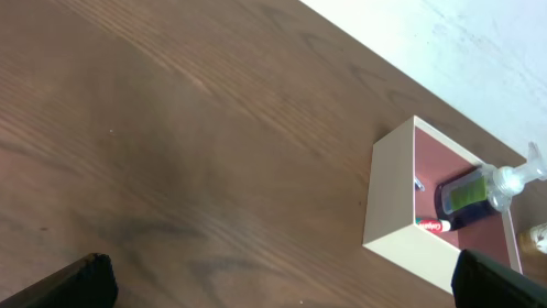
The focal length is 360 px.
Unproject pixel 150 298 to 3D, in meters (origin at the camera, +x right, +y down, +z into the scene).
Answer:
(-0.113, 0.132, 0.330)

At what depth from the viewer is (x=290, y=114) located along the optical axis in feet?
1.749

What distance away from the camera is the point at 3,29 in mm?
380

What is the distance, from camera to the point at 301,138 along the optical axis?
1.708ft

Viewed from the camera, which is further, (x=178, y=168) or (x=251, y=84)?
(x=251, y=84)

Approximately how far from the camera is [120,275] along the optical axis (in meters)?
0.327

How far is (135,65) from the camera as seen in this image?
44.2cm

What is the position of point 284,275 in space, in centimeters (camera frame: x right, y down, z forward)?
(1.2, 13.6, 40.5)

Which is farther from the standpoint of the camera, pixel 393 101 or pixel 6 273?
pixel 393 101

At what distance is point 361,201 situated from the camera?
1.704 feet

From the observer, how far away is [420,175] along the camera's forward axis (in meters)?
0.612

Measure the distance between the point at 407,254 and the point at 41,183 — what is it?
1.397ft

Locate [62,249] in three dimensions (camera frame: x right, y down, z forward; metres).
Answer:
(-0.185, 0.083, 0.314)

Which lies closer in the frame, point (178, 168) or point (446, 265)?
point (178, 168)

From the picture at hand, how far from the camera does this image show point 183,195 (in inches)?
15.42

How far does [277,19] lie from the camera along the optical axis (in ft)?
2.080

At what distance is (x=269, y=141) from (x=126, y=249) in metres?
0.226

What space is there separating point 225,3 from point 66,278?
58.0 centimetres

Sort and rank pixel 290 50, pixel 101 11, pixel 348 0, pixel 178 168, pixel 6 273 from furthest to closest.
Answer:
1. pixel 348 0
2. pixel 290 50
3. pixel 101 11
4. pixel 178 168
5. pixel 6 273

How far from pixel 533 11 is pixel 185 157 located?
647 mm

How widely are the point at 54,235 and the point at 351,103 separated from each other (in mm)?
476

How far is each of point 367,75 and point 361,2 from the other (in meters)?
0.139

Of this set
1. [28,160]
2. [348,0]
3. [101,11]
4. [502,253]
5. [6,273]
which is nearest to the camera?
[6,273]
